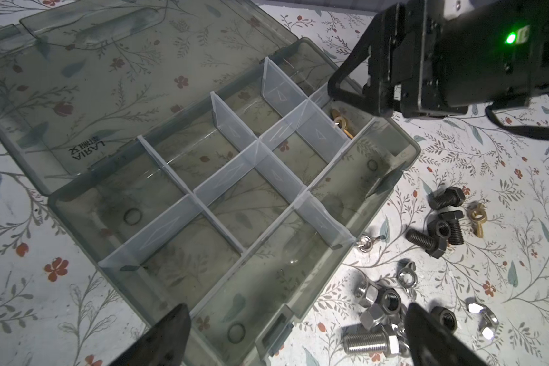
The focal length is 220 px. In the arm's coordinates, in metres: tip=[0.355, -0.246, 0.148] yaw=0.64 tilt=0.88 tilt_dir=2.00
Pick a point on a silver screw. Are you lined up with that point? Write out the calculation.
Silver screw: pixel (369, 344)
Where the gripper would land if lowered vertically: (264, 299)
Offset right in the image ≈ 0.100 m
Offset up in the image ≈ -0.037 m
Image right, in the arm's axes = (cos(yaw), sin(yaw)) = (cos(0.64), sin(0.64)) = (0.802, 0.597)
Image up, in the arm's axes = (-sin(yaw), cos(yaw)) = (-0.597, 0.802)
Move = offset right × image right + offset up × image up = 0.100 × (0.802, 0.597) + (-0.037) × (-0.597, 0.802) = (0.102, 0.030) m
Target = tip + move = (0.355, -0.246) + (0.102, 0.030) = (0.457, -0.216) m
Distance to move = √(0.102² + 0.030²) = 0.106 m
Lined up (within 0.02 m)? 0.106 ≥ 0.02, so no
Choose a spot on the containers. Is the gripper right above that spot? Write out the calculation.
Containers: pixel (255, 149)
Where the gripper would land if lowered vertically: (264, 299)
Offset right in the image ≈ -0.020 m
Offset up in the image ≈ 0.124 m
Image right, in the arm's axes = (cos(yaw), sin(yaw)) = (cos(0.64), sin(0.64)) = (0.802, 0.597)
Image up, in the arm's axes = (-sin(yaw), cos(yaw)) = (-0.597, 0.802)
Move = offset right × image right + offset up × image up = -0.020 × (0.802, 0.597) + 0.124 × (-0.597, 0.802) = (-0.090, 0.088) m
Target = tip + move = (0.355, -0.246) + (-0.090, 0.088) = (0.265, -0.158) m
Distance to move = √((-0.090)² + 0.088²) = 0.126 m
Lined up (within 0.02 m)? 0.126 ≥ 0.02, so no
